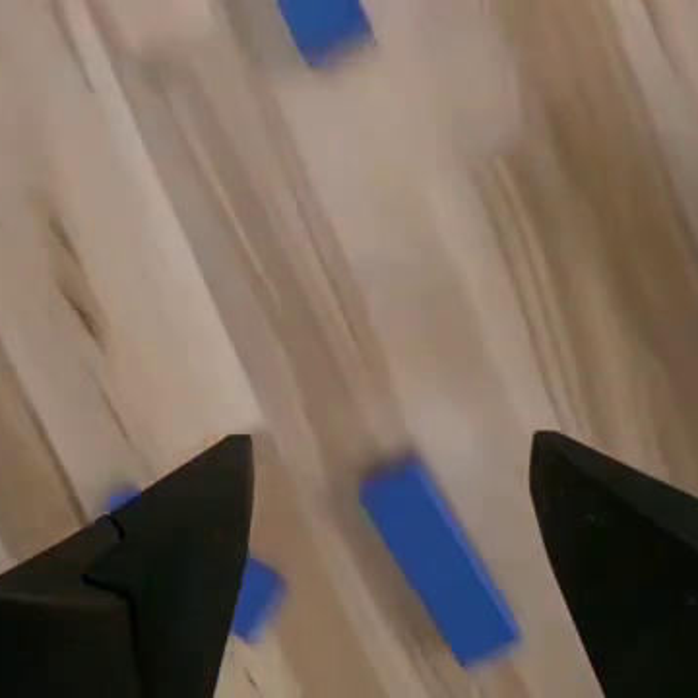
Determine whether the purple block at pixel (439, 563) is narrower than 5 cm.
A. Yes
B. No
A
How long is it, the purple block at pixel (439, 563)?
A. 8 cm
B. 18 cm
A
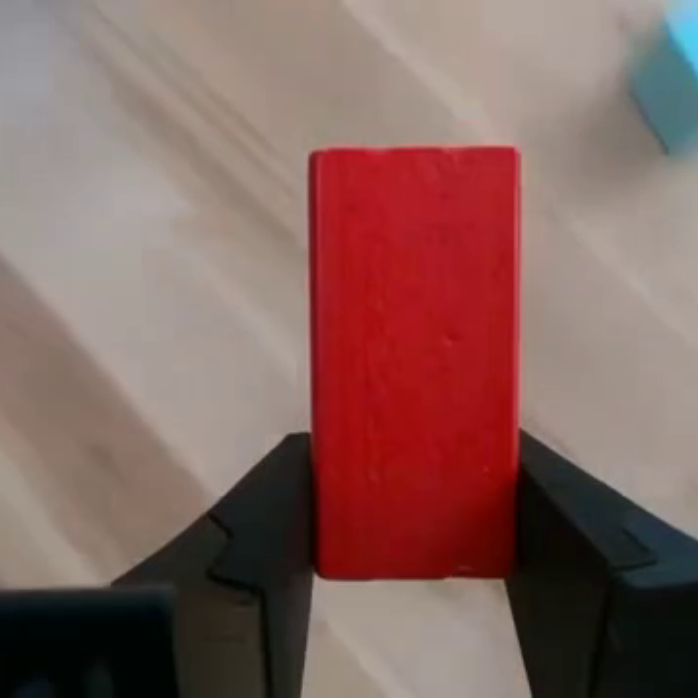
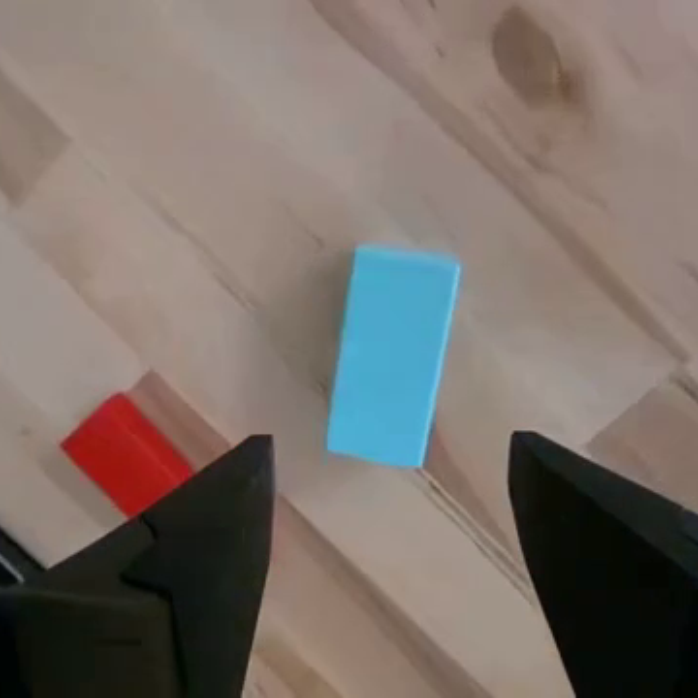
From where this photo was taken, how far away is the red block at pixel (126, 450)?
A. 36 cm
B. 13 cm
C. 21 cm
C
